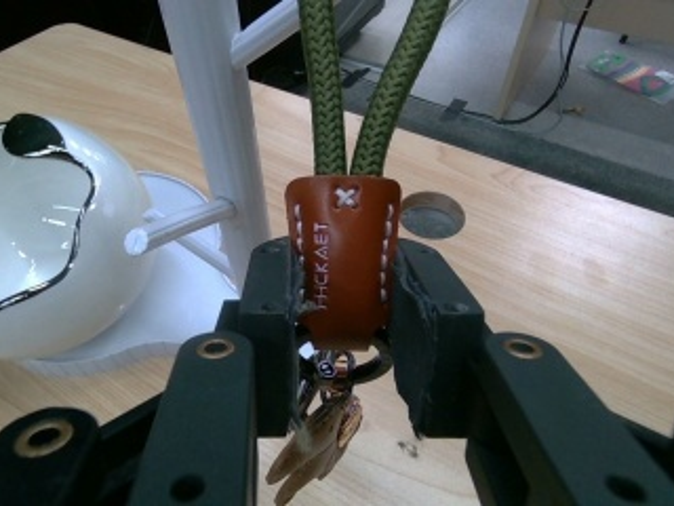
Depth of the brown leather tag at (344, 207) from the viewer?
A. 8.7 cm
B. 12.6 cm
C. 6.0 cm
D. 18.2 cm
A
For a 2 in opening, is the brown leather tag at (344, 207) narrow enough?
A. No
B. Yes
B
